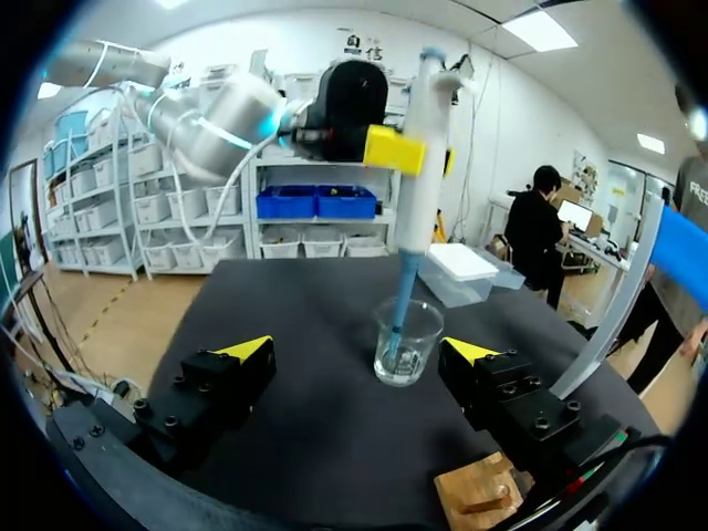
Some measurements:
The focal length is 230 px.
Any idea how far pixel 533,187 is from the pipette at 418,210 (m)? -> 1.653 meters.
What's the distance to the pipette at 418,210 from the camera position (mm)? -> 151 millimeters.
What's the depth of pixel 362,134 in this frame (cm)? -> 19.0 centimeters.
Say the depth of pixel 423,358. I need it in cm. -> 21.4 centimeters.
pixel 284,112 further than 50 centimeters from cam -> No.
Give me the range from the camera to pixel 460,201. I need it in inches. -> 91.4 inches.
